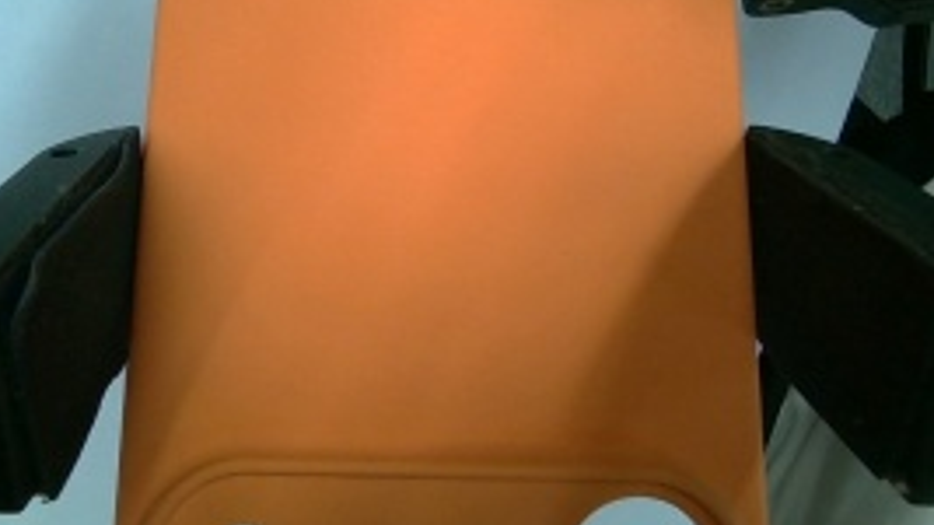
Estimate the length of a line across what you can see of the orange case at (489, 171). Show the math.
Real span: about 6.9 cm
Edge pixels: (148, 171), (743, 171)
Span in pixels = 743 - 148 = 595 px
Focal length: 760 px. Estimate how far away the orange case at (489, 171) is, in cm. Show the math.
Distance = focal length * real span / span in pixels = 760 * 6.9 / 595 = 8.8 cm
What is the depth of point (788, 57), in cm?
23.4
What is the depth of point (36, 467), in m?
0.068
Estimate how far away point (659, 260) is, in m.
0.085
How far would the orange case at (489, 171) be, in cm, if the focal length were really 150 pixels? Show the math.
Distance = focal length * real span / span in pixels = 150 * 6.9 / 595 = 1.7 cm
